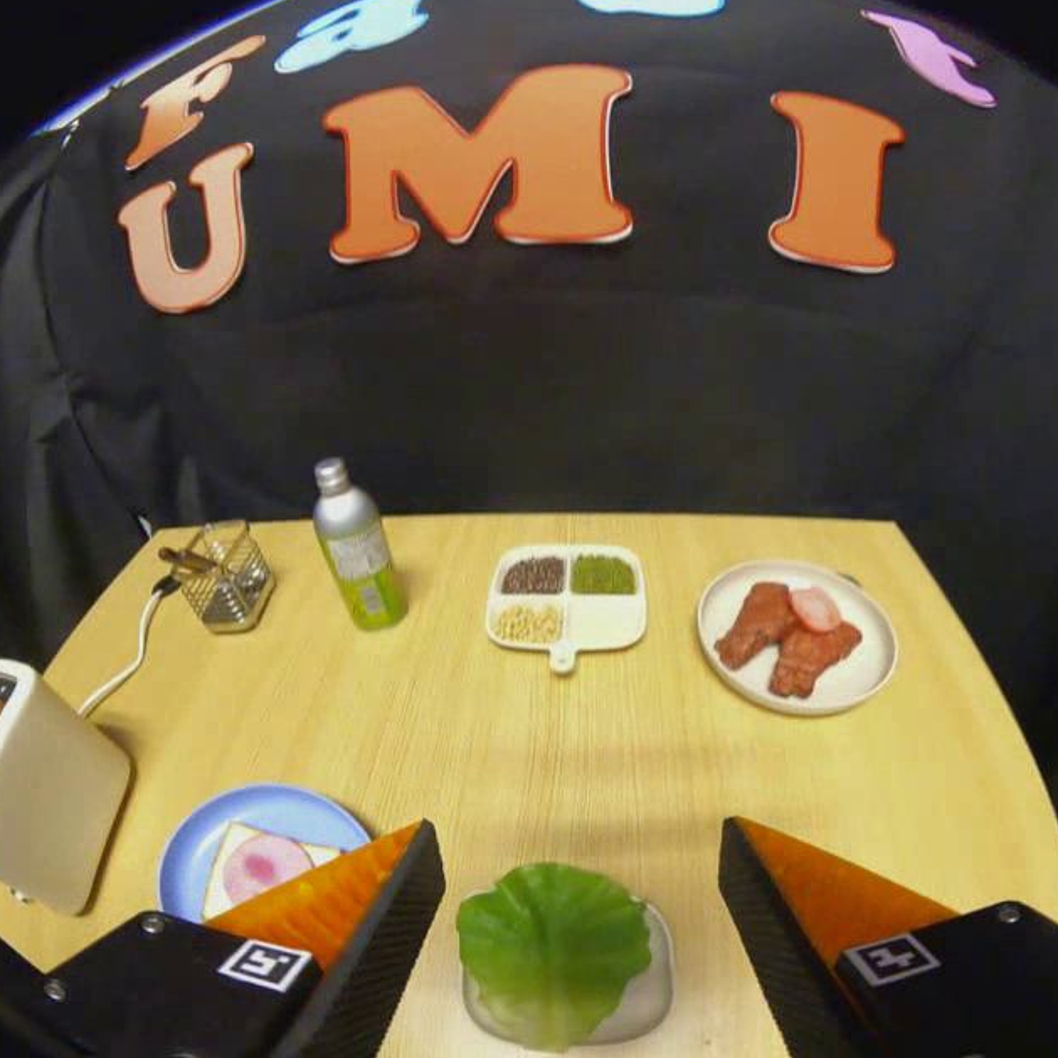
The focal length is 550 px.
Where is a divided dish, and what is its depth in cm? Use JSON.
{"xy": [569, 597], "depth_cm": 56.6}
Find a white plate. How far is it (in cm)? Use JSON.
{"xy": [798, 638], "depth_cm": 48.3}
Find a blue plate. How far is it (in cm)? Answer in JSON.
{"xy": [283, 814], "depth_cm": 35.6}
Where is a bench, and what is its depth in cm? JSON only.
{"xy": [535, 739], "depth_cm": 43.9}
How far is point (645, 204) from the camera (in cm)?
42.5
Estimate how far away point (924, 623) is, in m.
0.51
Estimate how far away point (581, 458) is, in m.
0.68
